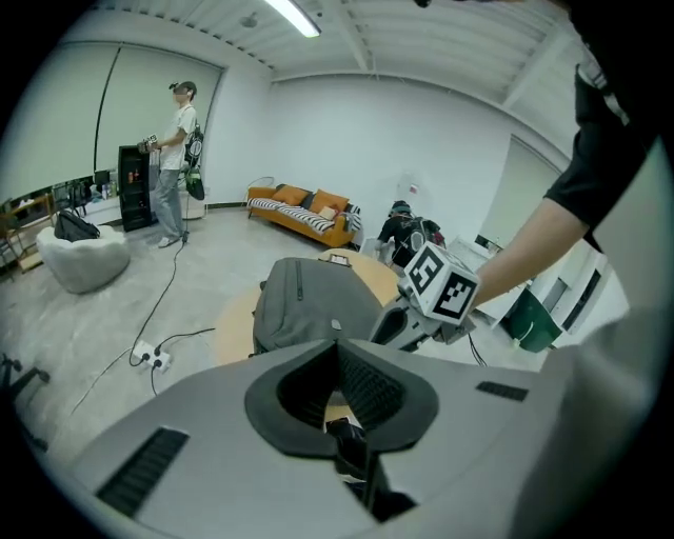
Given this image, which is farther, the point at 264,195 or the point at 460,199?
the point at 264,195

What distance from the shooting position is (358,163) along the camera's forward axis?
1984mm

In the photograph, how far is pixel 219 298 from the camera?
3.093 feet

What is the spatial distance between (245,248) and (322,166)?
165.7cm

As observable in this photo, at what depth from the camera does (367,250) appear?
184.5cm

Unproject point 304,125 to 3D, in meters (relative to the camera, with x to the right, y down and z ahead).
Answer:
(-0.484, -2.262, 2.074)

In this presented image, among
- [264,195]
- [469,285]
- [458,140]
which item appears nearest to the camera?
[469,285]

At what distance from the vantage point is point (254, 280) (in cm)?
120.9

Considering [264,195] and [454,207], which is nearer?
[454,207]

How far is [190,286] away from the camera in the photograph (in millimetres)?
921

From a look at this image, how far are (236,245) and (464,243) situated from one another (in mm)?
2563

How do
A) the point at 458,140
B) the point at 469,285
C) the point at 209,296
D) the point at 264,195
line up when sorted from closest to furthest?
the point at 469,285 → the point at 209,296 → the point at 458,140 → the point at 264,195

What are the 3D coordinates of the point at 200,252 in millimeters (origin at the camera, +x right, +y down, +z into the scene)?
(-1328, -125, 1301)

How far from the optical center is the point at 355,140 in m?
1.886

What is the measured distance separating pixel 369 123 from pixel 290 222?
1.760 meters

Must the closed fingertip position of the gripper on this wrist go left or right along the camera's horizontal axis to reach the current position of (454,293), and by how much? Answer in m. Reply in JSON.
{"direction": "right", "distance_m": 0.128}

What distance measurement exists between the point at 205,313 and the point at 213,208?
8.390 feet

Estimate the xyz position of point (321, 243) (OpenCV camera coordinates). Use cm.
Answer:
(-18.5, -30.0, 223.7)

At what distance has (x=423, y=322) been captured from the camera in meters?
0.180

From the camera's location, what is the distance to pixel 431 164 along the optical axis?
5.278 ft

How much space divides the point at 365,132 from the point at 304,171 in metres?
1.107

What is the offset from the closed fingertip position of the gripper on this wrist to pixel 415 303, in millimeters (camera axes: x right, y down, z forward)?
(101, -1, 88)

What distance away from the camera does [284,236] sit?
214.0 cm

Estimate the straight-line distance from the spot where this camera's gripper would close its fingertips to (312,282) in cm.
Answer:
30.6

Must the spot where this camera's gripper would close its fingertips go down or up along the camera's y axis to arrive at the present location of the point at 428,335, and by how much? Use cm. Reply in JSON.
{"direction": "down", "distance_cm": 3.7}

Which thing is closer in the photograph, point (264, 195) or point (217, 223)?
point (217, 223)

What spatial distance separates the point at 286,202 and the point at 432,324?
2438 millimetres
